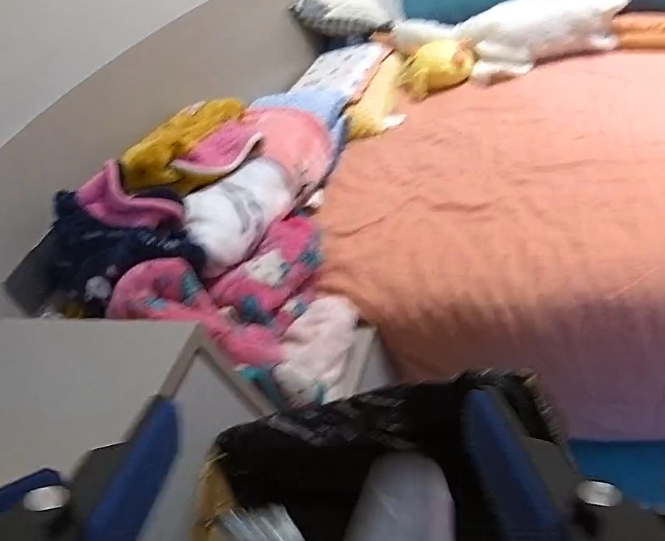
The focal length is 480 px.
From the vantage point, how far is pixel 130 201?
64.6 centimetres

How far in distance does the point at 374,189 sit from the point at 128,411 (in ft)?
2.45

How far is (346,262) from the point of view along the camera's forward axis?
0.86 metres

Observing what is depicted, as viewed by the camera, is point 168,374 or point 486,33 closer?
point 168,374

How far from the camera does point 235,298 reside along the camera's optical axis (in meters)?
0.73

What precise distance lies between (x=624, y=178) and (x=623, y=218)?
108mm

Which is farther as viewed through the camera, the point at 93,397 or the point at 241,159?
the point at 241,159

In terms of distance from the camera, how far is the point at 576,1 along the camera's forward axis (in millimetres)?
1082

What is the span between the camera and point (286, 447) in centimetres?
43.8

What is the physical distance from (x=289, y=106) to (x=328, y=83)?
36.9 centimetres

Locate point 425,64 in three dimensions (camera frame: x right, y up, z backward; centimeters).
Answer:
(26.2, 57.9, -124.3)

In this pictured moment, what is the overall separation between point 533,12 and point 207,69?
0.94m

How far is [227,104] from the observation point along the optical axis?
38.31 inches

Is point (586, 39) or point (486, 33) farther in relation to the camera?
point (486, 33)

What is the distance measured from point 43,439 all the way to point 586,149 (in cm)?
100.2

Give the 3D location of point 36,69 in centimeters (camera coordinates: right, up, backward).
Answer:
(-56.6, 38.9, -73.2)

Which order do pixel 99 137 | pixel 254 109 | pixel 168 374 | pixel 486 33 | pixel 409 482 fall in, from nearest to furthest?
pixel 168 374 → pixel 409 482 → pixel 99 137 → pixel 254 109 → pixel 486 33

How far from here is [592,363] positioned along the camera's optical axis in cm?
66.5

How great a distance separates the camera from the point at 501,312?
2.313ft

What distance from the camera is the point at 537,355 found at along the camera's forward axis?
27.54 inches

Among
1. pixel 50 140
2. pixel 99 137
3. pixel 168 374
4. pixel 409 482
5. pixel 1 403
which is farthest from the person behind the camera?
pixel 99 137

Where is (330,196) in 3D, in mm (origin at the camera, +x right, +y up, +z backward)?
(-4, 162, -1051)

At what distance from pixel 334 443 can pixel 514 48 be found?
121.2 centimetres
